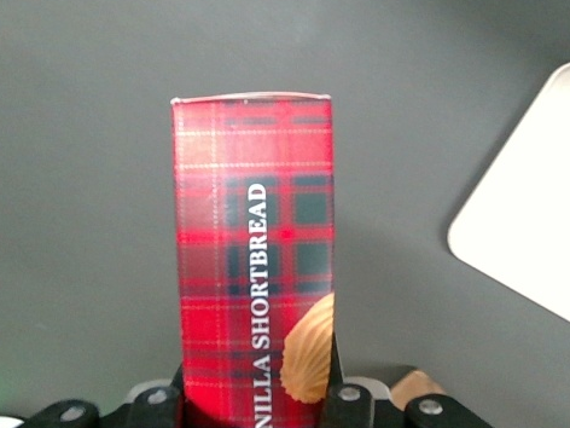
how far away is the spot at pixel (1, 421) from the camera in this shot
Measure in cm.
66 centimeters
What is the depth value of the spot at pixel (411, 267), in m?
0.59 meters
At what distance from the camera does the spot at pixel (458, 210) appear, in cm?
57 centimeters
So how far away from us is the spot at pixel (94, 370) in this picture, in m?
0.65 meters
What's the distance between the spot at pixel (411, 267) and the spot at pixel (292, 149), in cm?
51 centimeters
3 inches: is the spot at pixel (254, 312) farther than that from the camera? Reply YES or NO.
YES
